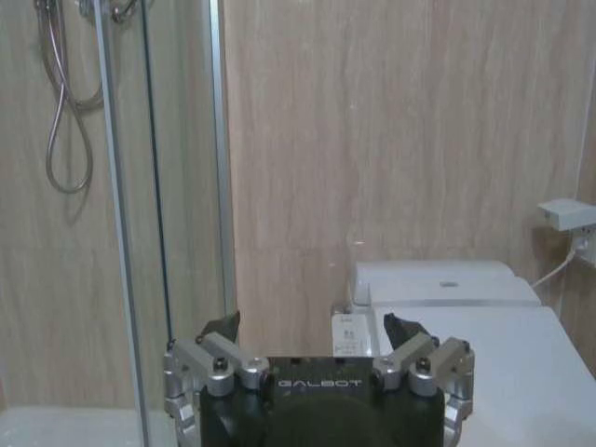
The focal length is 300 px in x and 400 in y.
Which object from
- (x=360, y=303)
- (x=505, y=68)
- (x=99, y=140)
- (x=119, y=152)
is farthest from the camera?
(x=99, y=140)

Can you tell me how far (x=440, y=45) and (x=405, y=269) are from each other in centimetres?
50.9

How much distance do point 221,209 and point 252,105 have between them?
26.4 cm

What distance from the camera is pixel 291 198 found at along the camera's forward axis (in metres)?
0.964

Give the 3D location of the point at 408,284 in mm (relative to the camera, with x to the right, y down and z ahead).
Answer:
(274, 110, 748)

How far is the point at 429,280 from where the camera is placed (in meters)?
0.751

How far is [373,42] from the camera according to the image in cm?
89.0

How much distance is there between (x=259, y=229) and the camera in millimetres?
981

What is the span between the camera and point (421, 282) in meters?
0.749

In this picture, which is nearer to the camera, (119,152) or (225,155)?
(119,152)

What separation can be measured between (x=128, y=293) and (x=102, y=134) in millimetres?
691

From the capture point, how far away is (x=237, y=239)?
99.2cm

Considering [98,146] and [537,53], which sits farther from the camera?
[98,146]

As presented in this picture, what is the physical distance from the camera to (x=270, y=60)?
91.8 centimetres

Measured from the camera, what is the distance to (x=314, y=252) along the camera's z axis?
974 mm

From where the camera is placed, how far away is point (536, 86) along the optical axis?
2.887ft

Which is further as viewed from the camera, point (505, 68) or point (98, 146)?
point (98, 146)

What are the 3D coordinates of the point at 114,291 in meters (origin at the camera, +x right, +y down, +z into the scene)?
(-0.651, 0.174, 1.056)

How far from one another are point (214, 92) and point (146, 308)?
59.6 centimetres

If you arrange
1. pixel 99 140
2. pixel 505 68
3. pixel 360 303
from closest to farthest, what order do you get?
1. pixel 360 303
2. pixel 505 68
3. pixel 99 140

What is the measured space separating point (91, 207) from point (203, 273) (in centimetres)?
49.8

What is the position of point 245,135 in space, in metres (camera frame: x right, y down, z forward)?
(-0.170, -0.215, 0.953)

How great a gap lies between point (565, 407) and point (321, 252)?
2.060 ft
